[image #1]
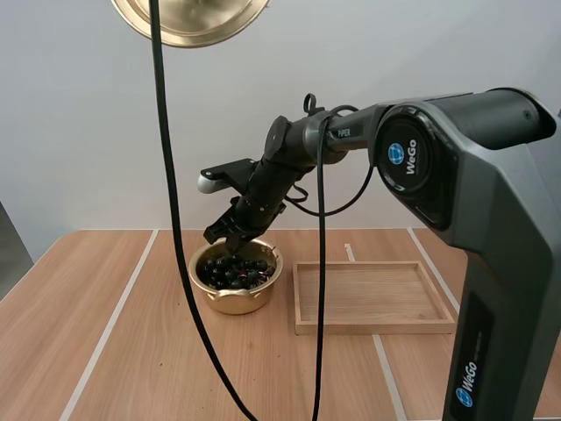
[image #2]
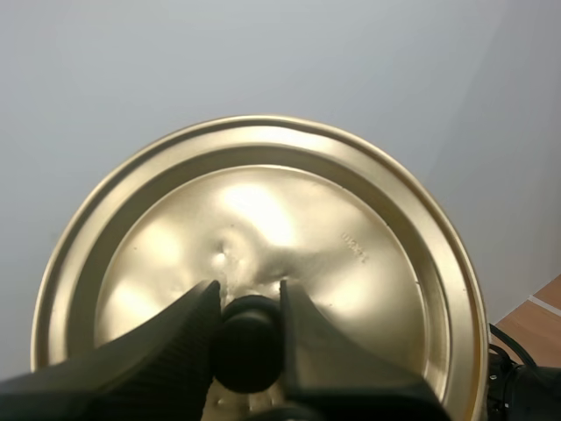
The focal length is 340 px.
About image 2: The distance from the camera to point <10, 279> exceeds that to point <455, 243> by 20.8 centimeters.
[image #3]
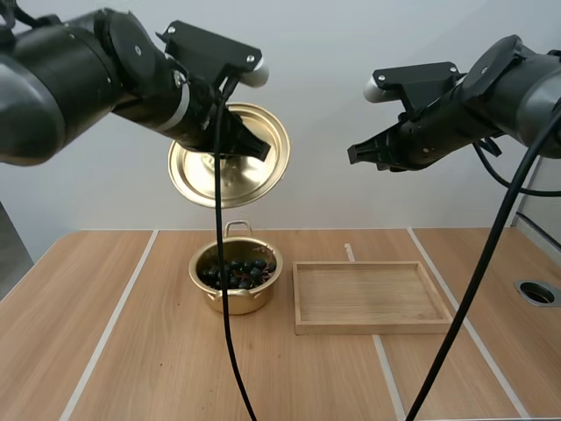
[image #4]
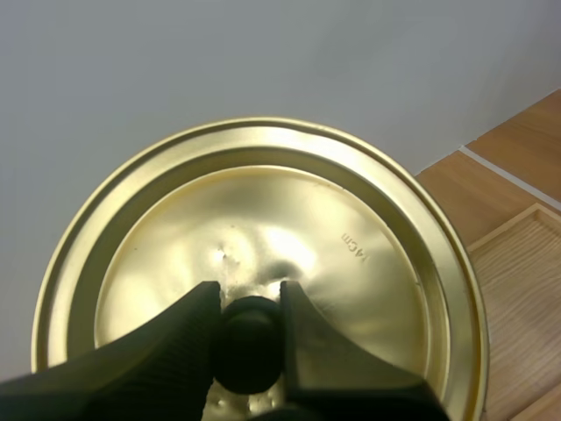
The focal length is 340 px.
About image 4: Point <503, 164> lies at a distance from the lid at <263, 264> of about 51.6 centimeters.
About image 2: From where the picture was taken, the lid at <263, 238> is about 14.0 centimeters away.
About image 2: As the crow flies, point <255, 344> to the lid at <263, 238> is 4.6 centimeters.
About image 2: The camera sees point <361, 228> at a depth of 14.0 centimeters.
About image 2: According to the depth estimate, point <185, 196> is 14.6 centimeters from the camera.
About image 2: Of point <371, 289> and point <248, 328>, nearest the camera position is point <248, 328>.
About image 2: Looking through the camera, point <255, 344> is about 10.6 centimeters away.
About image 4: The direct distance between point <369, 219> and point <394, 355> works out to 5.4 centimeters.
